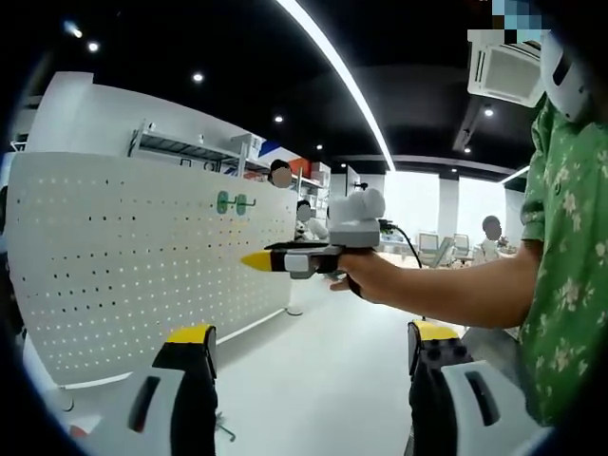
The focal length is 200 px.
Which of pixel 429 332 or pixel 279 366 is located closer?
pixel 429 332

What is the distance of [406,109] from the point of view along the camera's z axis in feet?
8.47

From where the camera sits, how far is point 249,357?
1.155ft

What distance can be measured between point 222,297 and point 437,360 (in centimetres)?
41.9

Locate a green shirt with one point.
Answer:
[570,285]

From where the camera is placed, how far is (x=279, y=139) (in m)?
4.07

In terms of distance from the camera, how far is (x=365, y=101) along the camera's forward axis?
6.798 feet

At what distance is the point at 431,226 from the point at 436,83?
12.467 feet

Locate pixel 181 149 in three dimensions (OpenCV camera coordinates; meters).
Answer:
(-1.641, -1.072, 2.054)

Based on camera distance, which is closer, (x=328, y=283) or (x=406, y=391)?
(x=406, y=391)

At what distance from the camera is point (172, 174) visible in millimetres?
265

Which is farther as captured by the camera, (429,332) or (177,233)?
(177,233)

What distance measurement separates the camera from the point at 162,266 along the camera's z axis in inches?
10.55

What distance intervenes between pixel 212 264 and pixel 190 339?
12.31 inches

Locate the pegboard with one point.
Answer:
(142, 256)

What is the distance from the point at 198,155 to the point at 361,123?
2990mm

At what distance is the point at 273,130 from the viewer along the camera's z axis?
3784 millimetres

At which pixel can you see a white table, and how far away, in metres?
(314, 390), 0.277 metres

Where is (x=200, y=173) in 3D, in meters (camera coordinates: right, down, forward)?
(-0.196, -0.107, 0.315)

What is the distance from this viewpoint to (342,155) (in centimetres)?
518.6
